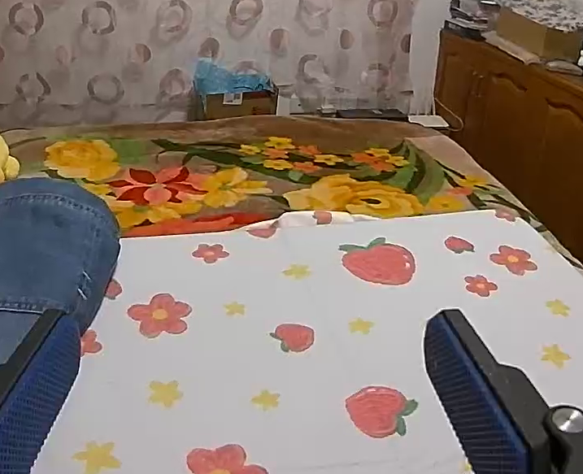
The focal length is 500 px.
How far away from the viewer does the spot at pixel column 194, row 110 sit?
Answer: ~1.89 meters
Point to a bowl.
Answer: There isn't a bowl in this view.
